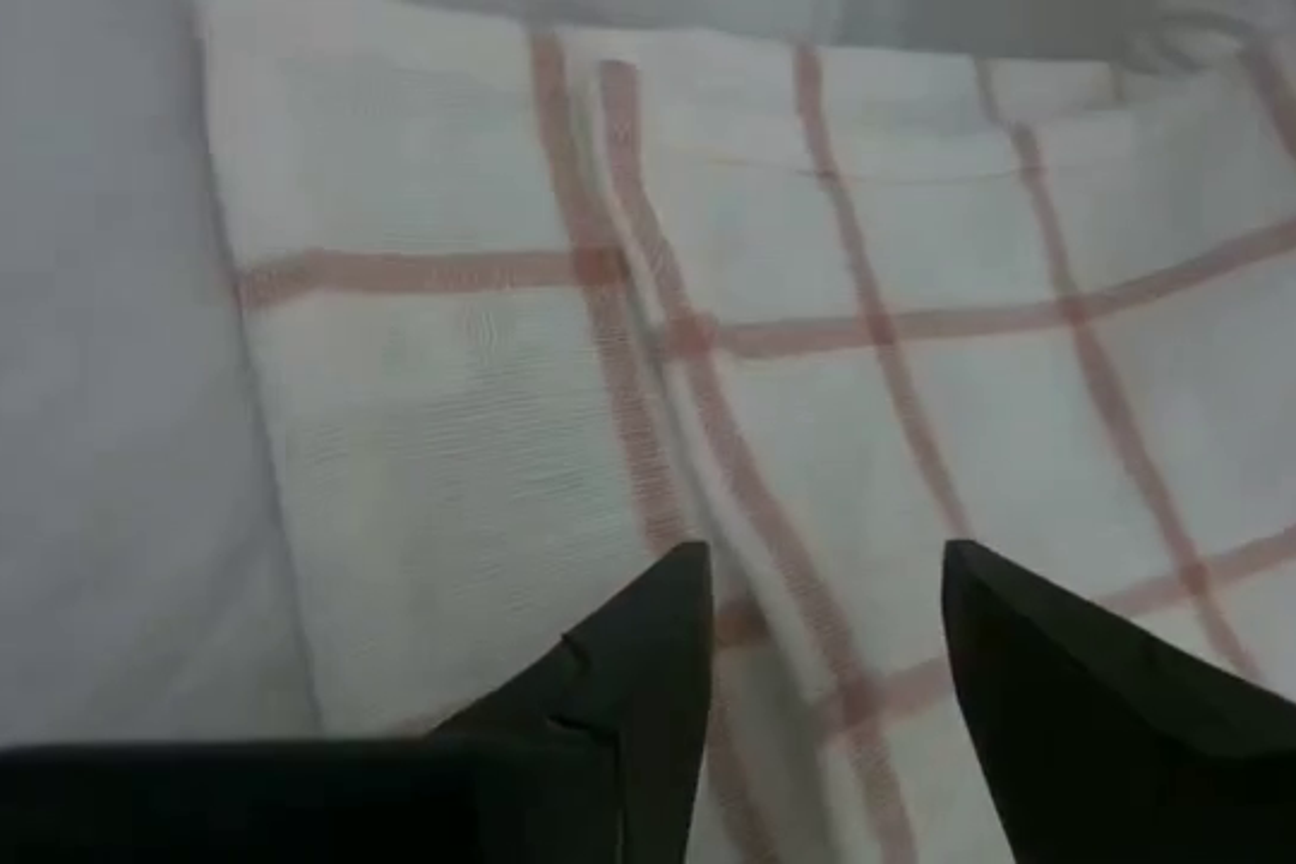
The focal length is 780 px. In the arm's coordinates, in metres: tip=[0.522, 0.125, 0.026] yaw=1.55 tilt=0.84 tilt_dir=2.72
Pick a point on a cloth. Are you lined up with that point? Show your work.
Cloth: pixel (824, 308)
Spot straight below the gripper: (758, 595)
Gap right in the picture ≈ 0.013 m
Gap up in the picture ≈ 0.056 m
Picture right, in the arm's axes = (cos(yaw), sin(yaw)) = (cos(1.55), sin(1.55)) = (0.021, 1.000)
Picture up, in the arm's axes = (-sin(yaw), cos(yaw)) = (-1.000, 0.021)
Move = gap right * picture right + gap up * picture up = 0.013 * (0.021, 1.000) + 0.056 * (-1.000, 0.021) = (-0.056, 0.014) m
Goal = tip + move = (0.522, 0.125) + (-0.056, 0.014) = (0.466, 0.139) m
Distance to move = sqrt((-0.056)^2 + 0.014^2) = 0.058 m
Lined up (within 0.02 m)? 0.058 >= 0.02, so no
